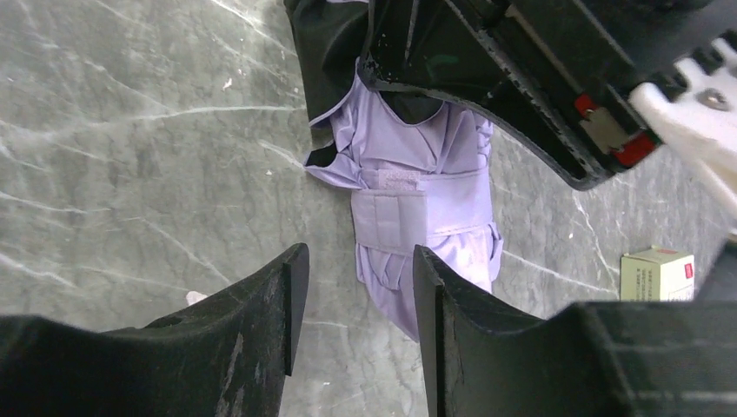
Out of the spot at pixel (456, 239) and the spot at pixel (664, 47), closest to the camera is the spot at pixel (664, 47).
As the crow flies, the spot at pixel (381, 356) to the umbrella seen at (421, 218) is 104 millimeters.
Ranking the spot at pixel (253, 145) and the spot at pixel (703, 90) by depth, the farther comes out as the spot at pixel (253, 145).
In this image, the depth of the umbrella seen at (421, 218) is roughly 167 millimeters.
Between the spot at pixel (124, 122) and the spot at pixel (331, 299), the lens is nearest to the spot at pixel (124, 122).
